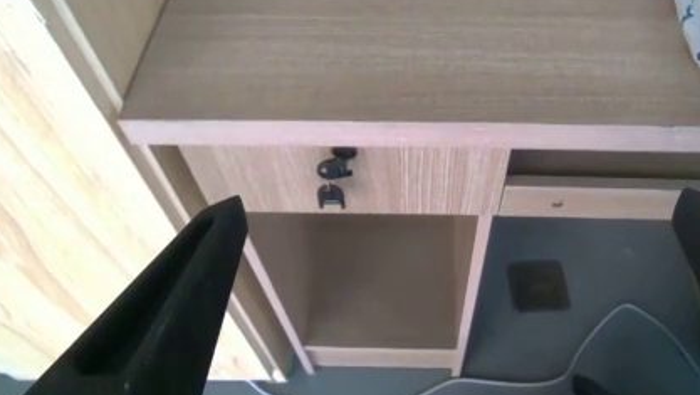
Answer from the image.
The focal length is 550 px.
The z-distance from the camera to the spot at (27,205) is 53.7 cm.
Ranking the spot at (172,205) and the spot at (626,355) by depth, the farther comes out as the spot at (626,355).
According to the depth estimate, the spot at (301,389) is 97.3 cm from the camera.
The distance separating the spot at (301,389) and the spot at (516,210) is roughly 62.0 cm.
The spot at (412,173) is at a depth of 47.3 cm.
